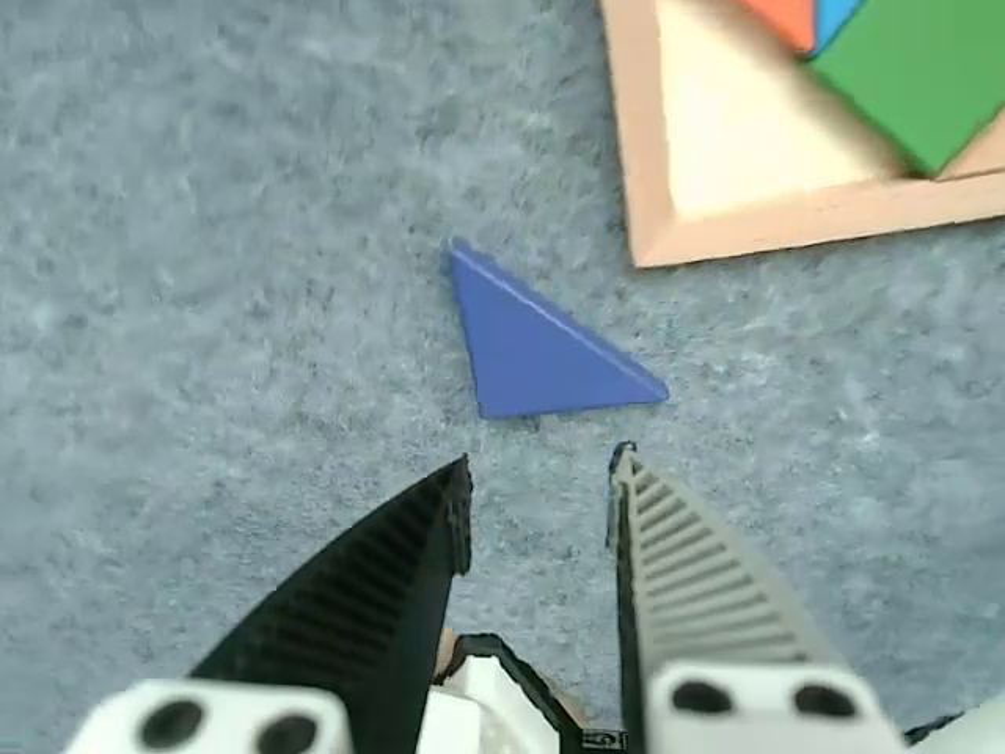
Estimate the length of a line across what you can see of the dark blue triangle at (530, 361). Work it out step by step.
Actual size: about 3.3 cm
Edge pixels: (490, 418), (565, 313)
Size in the image = sqrt((565 - 490)^2 + (418 - 313)^2) = 129 px
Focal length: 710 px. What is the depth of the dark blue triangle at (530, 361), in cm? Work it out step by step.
Depth = focal length * actual size / size in the image = 710 * 3.3 / 129 = 18.2 cm
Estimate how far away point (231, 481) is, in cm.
20.6
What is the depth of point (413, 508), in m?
0.114
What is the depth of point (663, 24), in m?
0.142
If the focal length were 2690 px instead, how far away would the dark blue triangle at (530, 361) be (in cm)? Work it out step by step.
Depth = focal length * actual size / size in the image = 2690 * 3.3 / 129 = 68.8 cm
